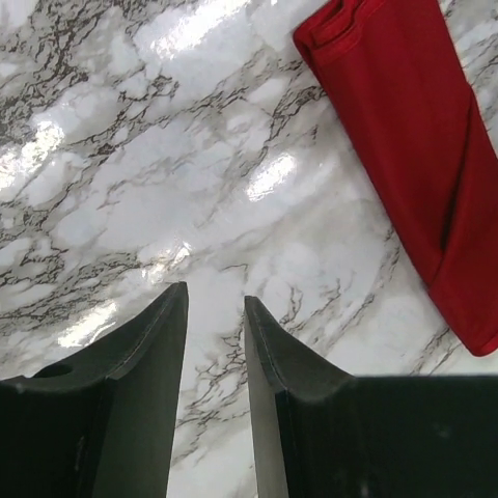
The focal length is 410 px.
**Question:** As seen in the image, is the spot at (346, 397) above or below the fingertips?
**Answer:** The spot at (346, 397) appears below the fingertips in the image.

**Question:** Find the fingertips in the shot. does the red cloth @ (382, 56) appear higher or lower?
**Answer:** In the shot, the red cloth @ (382, 56) appears higher than the fingertips.

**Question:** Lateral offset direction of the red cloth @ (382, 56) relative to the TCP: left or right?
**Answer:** Right for the red cloth.

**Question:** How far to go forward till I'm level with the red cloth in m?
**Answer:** That'd be 0.125 meters.

